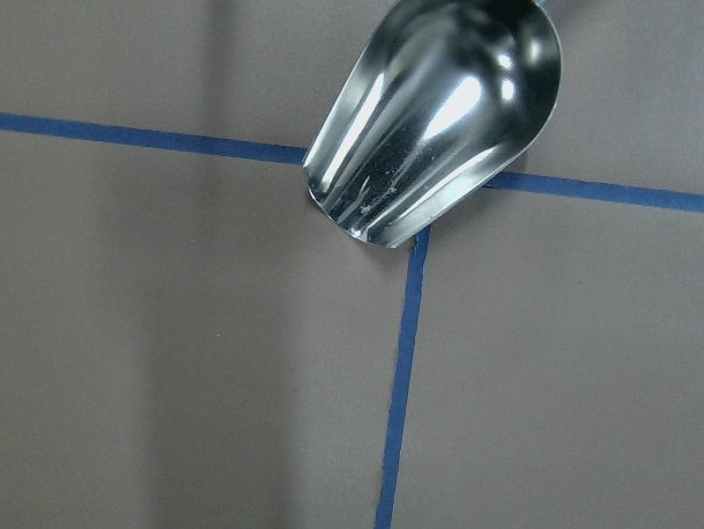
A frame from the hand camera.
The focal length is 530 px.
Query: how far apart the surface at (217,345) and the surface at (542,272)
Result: around 19.7 cm
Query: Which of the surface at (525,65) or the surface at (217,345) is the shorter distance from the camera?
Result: the surface at (525,65)
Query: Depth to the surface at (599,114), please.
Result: around 30.3 cm
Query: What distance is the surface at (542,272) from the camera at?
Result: around 31.3 cm
